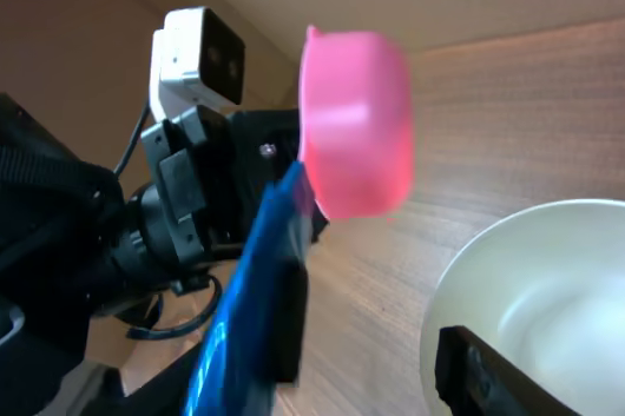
### if the hand moves 3 centimeters straight ahead, does it still fall short of the pink scoop at x=355, y=123
yep

### How far left or right should I steer the arm to line up with the white bowl at x=585, y=288?
right by 15.6 centimeters

### How far sideways must you move the gripper to be aligned with the pink scoop at x=355, y=123?
right by 0.3 centimeters

### Which direction, up or down in its own view, must the hand go to point right at the pink scoop at x=355, y=123?
up

### In the direction the gripper is pointing, how far off is the white bowl at x=585, y=288?
~13.2 centimeters

